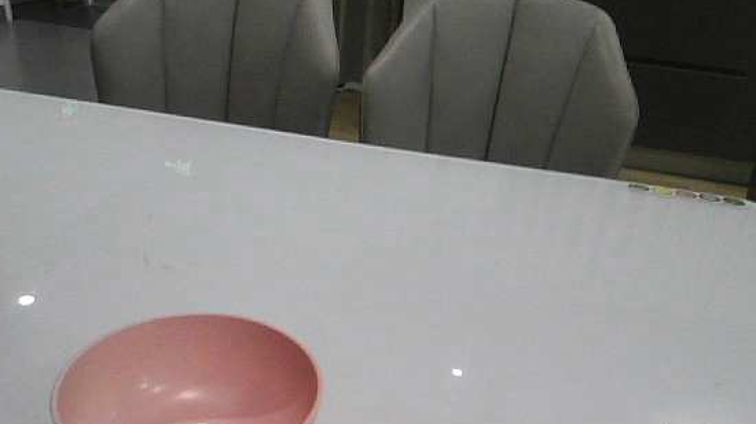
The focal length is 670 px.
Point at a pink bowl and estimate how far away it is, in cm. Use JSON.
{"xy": [180, 409], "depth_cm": 40.0}
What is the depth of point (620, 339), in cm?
53.6
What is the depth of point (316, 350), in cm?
48.7
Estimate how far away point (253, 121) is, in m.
1.311
